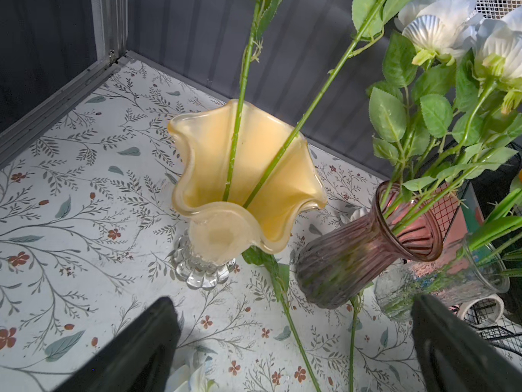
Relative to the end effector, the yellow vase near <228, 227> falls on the left.
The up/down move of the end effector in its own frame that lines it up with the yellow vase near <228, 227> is 5.0 centimeters down.
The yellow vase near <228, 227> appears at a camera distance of 20.8 centimeters.
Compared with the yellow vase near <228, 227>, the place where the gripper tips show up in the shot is lower.
